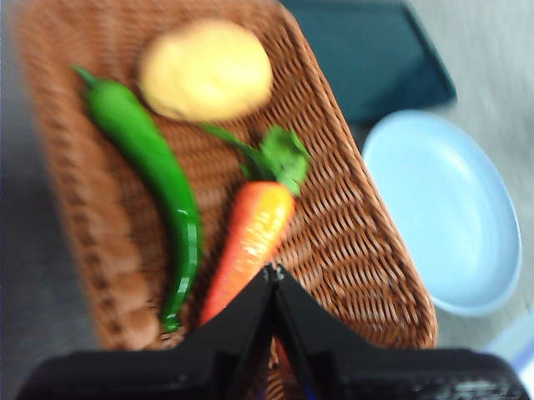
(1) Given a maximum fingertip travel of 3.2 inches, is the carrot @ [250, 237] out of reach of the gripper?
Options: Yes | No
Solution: Yes
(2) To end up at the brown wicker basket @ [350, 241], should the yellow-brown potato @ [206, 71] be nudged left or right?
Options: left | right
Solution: right
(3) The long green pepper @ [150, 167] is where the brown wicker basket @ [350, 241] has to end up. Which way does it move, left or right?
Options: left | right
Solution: left
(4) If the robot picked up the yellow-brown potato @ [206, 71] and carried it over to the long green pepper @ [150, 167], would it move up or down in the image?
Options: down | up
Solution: down
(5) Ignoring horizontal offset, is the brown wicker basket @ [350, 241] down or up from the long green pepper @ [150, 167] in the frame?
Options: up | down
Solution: down
